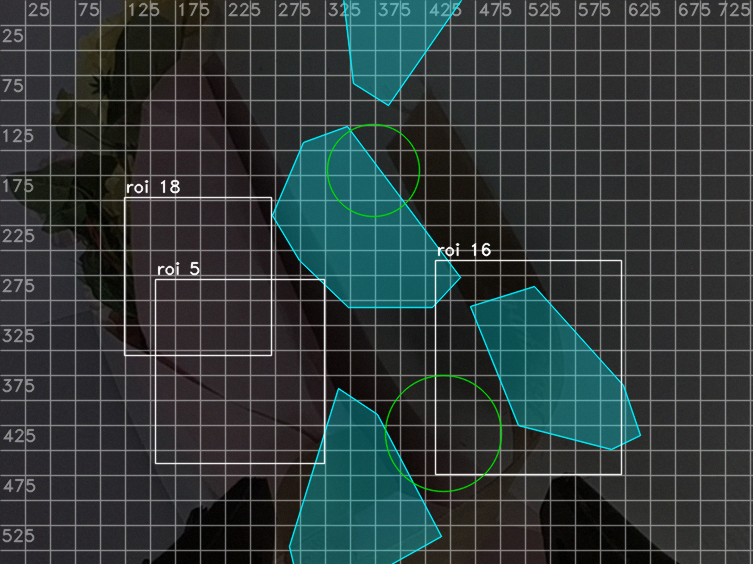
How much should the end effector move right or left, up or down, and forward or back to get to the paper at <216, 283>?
Left 3 in, up 0 in and forward 4 in.
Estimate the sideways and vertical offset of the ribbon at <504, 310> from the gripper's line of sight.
Right 1 in and up 1 in.
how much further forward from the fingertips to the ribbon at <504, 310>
~2 in.
